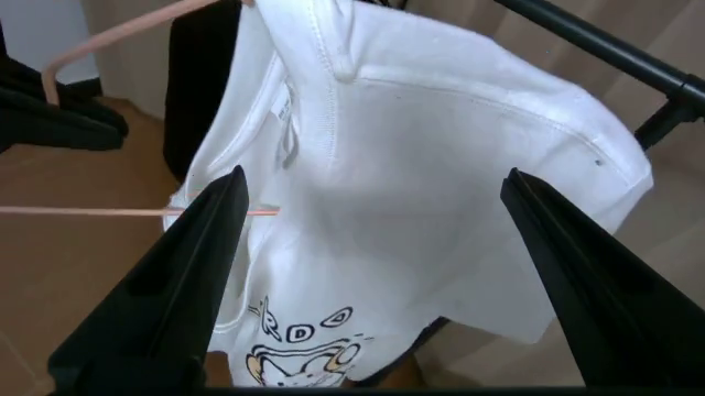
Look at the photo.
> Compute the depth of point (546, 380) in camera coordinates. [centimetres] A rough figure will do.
94 centimetres
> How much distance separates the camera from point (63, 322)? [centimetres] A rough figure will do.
100 centimetres
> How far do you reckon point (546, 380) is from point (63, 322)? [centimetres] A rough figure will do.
136 centimetres
